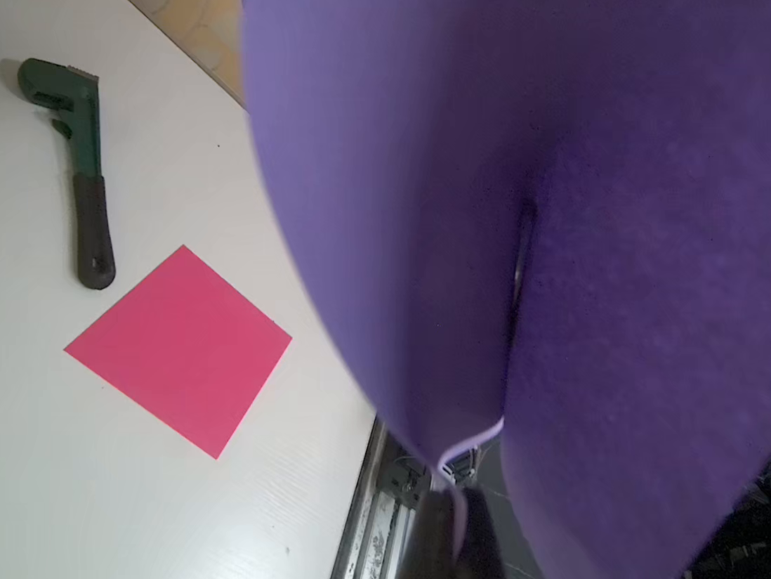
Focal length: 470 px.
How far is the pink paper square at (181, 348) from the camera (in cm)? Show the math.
Real size ~ 13.6 cm
Edge pixels: (140, 404), (229, 284)
Size in the image = sqrt((229 - 140)**2 + (404 - 284)**2) = 149 px
Distance from the camera = focal length * real size / size in the image = 470 * 13.6 / 149 = 42.9 cm
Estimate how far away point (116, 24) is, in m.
0.563
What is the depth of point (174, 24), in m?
0.690
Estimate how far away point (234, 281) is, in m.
0.507
